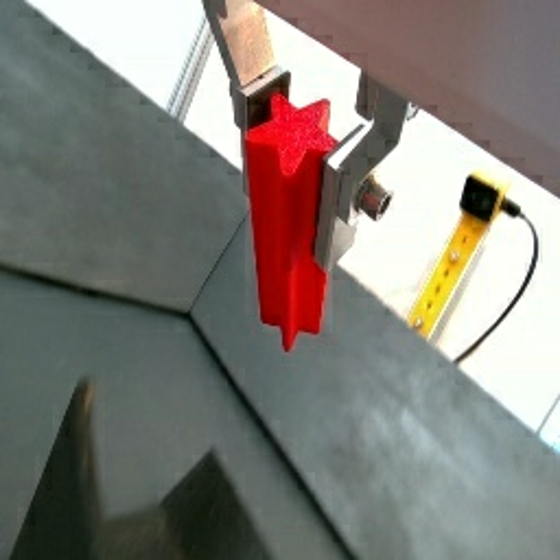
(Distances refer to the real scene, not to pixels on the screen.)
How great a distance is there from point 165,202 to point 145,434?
0.25 meters

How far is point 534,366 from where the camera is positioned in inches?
16.41

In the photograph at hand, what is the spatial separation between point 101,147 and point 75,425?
12.18 inches

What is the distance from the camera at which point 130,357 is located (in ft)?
1.05

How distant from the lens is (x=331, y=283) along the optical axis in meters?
0.46

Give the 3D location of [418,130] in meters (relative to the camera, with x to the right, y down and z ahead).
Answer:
(0.224, -0.176, 0.525)

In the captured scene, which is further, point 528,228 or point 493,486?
point 528,228

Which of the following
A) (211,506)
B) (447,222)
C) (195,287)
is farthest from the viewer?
(447,222)

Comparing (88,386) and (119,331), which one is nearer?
(88,386)

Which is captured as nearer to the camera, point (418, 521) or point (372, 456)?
point (418, 521)

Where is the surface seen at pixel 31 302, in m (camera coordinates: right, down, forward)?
(-0.207, 0.013, 0.290)

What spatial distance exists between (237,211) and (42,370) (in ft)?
1.17

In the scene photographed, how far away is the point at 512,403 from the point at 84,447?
475mm

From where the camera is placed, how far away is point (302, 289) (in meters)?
0.14

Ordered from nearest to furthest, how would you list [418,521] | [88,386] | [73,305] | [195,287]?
[88,386] < [418,521] < [73,305] < [195,287]

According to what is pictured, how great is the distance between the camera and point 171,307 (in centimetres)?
42.9

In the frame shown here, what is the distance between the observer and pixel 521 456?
0.32 metres

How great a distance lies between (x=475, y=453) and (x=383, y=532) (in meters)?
0.11

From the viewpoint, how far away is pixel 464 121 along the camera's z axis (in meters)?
0.07

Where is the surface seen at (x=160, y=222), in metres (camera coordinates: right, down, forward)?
(-0.141, -0.057, 0.429)

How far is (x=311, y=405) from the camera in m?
0.36

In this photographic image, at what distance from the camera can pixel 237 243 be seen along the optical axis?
1.714ft

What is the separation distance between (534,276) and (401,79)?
0.47m
